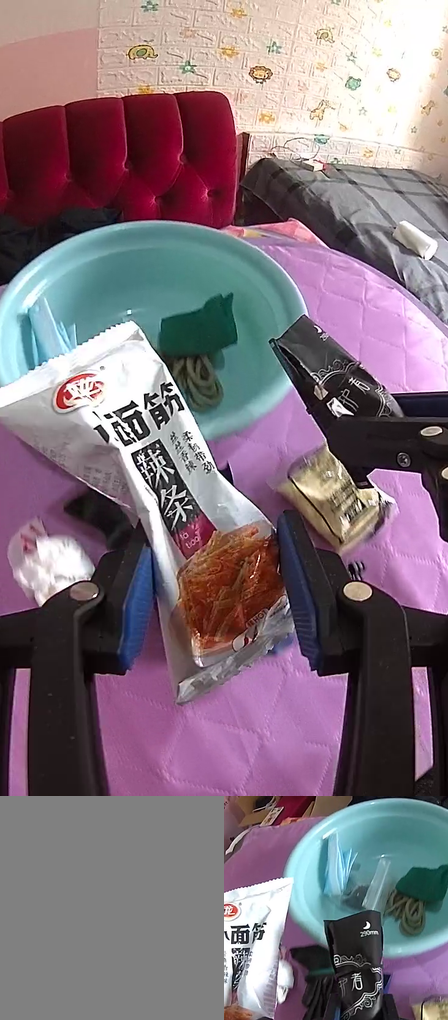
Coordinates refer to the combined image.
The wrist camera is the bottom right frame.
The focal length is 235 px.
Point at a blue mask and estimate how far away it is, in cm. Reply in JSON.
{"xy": [337, 866], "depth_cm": 33.9}
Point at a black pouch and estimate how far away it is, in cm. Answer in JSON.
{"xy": [360, 977], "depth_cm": 11.4}
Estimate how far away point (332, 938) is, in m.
0.13
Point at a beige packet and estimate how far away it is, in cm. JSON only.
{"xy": [445, 1019], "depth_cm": 25.5}
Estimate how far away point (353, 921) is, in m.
0.12
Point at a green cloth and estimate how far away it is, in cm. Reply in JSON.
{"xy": [424, 883], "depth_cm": 31.5}
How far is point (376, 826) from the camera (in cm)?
36.3
